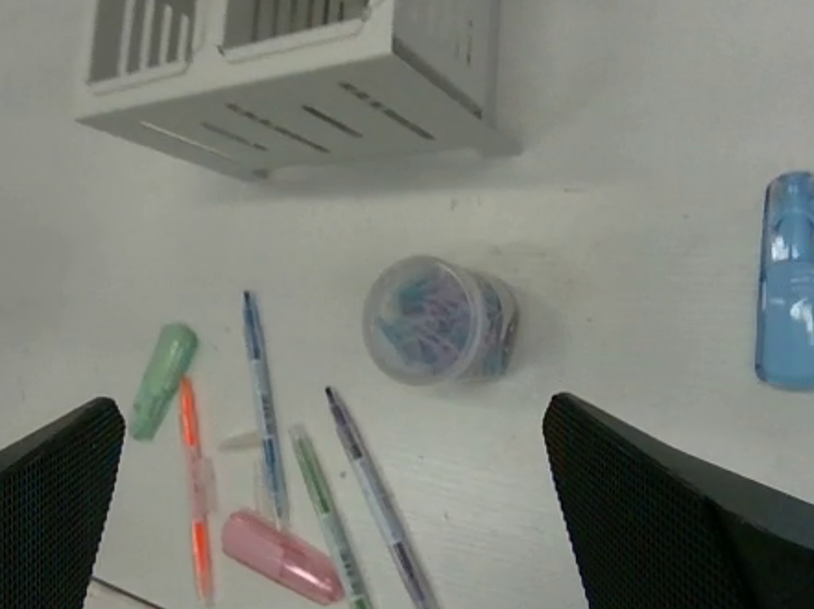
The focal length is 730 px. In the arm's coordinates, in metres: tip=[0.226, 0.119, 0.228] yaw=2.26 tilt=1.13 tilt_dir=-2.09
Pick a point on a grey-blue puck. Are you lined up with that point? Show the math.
Grey-blue puck: pixel (438, 322)
Spot straight below the gripper: (625, 396)
Offset right in the image ≈ -0.066 m
Offset up in the image ≈ 0.033 m
Image right, in the arm's axes = (cos(yaw), sin(yaw)) = (cos(2.26), sin(2.26)) = (-0.636, 0.772)
Image up, in the arm's axes = (-sin(yaw), cos(yaw)) = (-0.772, -0.636)
Move = offset right × image right + offset up × image up = -0.066 × (-0.636, 0.772) + 0.033 × (-0.772, -0.636) = (0.016, -0.072) m
Target = tip + move = (0.226, 0.119) + (0.016, -0.072) = (0.242, 0.047) m
Length of the move = √(0.016² + (-0.072)²) = 0.074 m
Lined up (within 0.02 m)? 0.074 ≥ 0.02, so no
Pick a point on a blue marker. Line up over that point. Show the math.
Blue marker: pixel (796, 281)
Spot straight below the gripper: (625, 396)
Offset right in the image ≈ 0.070 m
Offset up in the image ≈ 0.044 m
Image right, in the arm's axes = (cos(yaw), sin(yaw)) = (cos(2.26), sin(2.26)) = (-0.636, 0.772)
Image up, in the arm's axes = (-sin(yaw), cos(yaw)) = (-0.772, -0.636)
Move = offset right × image right + offset up × image up = 0.070 × (-0.636, 0.772) + 0.044 × (-0.772, -0.636) = (-0.078, 0.026) m
Target = tip + move = (0.226, 0.119) + (-0.078, 0.026) = (0.148, 0.145) m
Length of the move = √((-0.078)² + 0.026²) = 0.082 m
Lined up before moving (within 0.02 m)? 0.082 ≥ 0.02, so no
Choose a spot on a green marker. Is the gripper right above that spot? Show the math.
Green marker: pixel (163, 353)
Spot straight below the gripper: (625, 396)
Offset right in the image ≈ -0.290 m
Offset up in the image ≈ 0.027 m
Image right, in the arm's axes = (cos(yaw), sin(yaw)) = (cos(2.26), sin(2.26)) = (-0.636, 0.772)
Image up, in the arm's axes = (-sin(yaw), cos(yaw)) = (-0.772, -0.636)
Move = offset right × image right + offset up × image up = -0.290 × (-0.636, 0.772) + 0.027 × (-0.772, -0.636) = (0.164, -0.241) m
Target = tip + move = (0.226, 0.119) + (0.164, -0.241) = (0.390, -0.122) m
Length of the move = √(0.164² + (-0.241)²) = 0.292 m
Lined up (within 0.02 m)? 0.292 ≥ 0.02, so no
